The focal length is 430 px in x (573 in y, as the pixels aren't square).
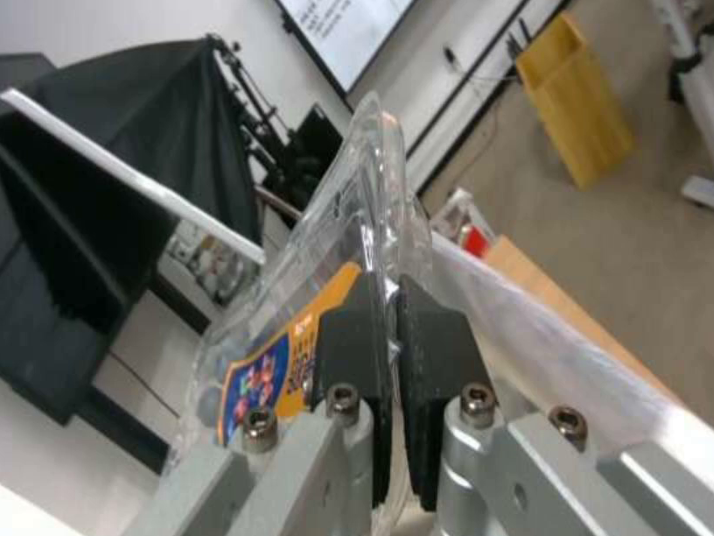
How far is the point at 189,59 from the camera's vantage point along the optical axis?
121.4 centimetres

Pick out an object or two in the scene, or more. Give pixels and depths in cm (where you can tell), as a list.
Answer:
- colourful sticker (273, 370): 17.5 cm
- takeout container (340, 257)
- lid (366, 179): 17.2 cm

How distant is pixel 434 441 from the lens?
0.098 metres

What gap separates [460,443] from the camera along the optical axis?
8.8 centimetres

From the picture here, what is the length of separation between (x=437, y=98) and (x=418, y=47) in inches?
11.19

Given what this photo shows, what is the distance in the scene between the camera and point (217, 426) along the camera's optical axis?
19.5 centimetres

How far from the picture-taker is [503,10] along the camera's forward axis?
2.835 m

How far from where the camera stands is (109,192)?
1.114 metres

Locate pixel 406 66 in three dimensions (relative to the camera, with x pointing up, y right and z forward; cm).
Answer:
(97.5, 32.1, 278.5)

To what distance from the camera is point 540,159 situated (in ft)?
7.001

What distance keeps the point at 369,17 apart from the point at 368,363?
2511 mm

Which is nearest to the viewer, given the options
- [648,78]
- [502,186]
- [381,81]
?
[648,78]

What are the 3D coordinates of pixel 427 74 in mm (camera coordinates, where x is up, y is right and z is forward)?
(951, 466, 2841)

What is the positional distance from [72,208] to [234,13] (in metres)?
1.617

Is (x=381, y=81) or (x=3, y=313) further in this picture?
(x=381, y=81)

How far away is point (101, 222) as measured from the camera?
1.031 metres

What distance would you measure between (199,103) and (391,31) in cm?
152.5

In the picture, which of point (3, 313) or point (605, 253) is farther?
point (605, 253)
